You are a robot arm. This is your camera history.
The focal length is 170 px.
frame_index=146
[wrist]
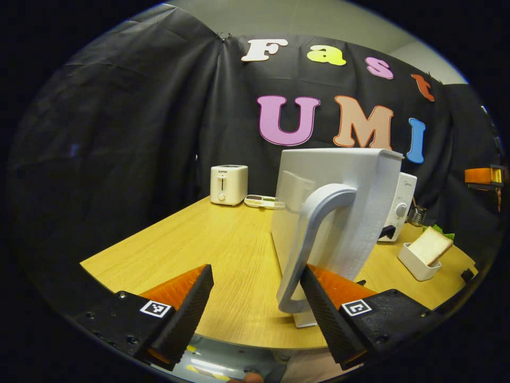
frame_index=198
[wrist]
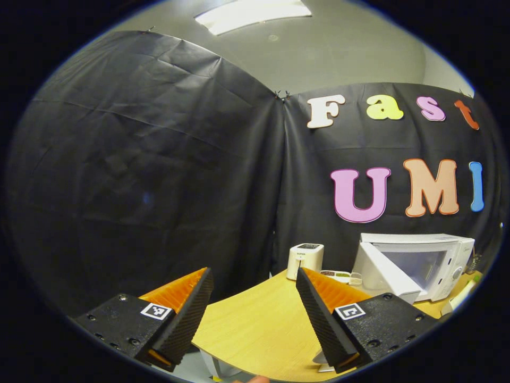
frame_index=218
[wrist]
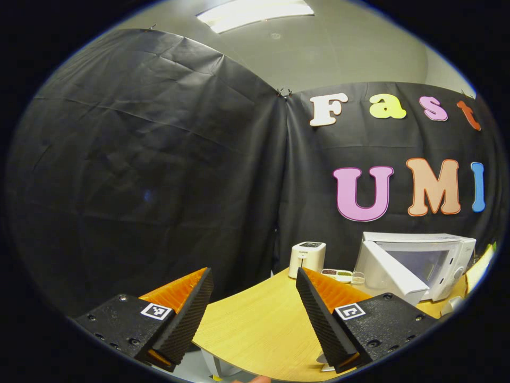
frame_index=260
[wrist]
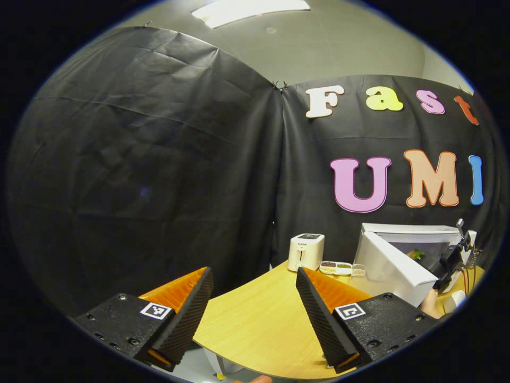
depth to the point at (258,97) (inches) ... 33.4
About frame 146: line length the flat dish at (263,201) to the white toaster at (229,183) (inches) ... 7.2
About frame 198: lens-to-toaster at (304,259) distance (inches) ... 22.1
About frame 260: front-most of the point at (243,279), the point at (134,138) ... point at (134,138)
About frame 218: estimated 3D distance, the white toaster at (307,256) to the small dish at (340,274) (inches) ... 9.2
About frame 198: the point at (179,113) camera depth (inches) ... 20.5
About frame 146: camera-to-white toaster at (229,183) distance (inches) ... 24.4
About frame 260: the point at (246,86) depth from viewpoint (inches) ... 30.3
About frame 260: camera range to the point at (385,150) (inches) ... 23.9
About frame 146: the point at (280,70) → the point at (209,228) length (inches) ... 36.1
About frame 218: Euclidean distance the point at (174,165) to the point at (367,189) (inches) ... 32.1
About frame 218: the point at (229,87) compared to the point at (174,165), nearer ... point at (174,165)
